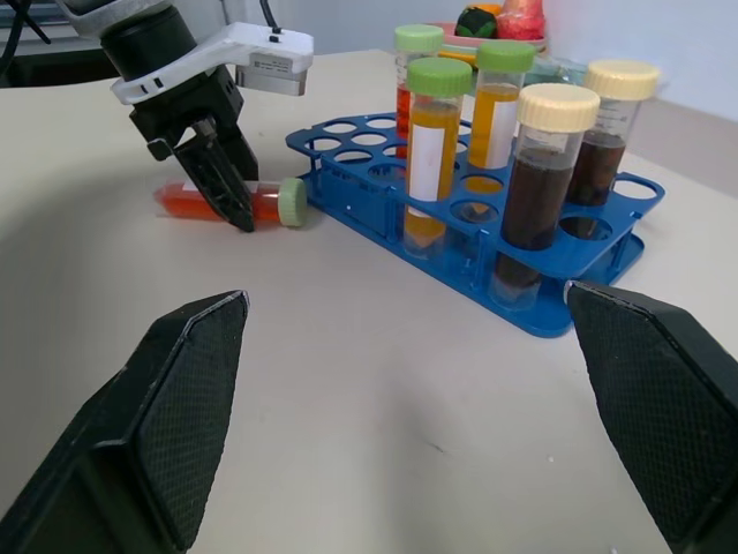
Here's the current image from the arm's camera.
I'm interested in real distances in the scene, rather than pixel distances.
### Work out how far pixel [454, 239] is from pixel [197, 223].
Approximately 186 mm.

### Is pixel [501, 231] or is pixel [197, 223] the farther one from the camera?
Pixel [197, 223].

### For pixel [174, 367] and pixel [518, 49], whose distance to the camera is larger?
Pixel [518, 49].

### Depth to pixel [558, 128], please.
Approximately 196 mm.

### Tell me: pixel [454, 239] or pixel [362, 510], which is nearer the camera?
Pixel [362, 510].

